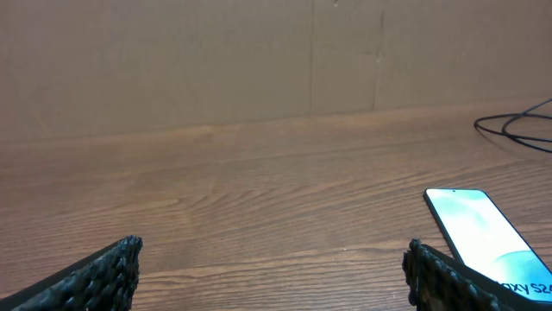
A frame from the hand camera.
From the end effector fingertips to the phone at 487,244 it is 11.9 in.
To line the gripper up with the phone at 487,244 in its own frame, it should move 8.7 in to the right and 5.5 in down.
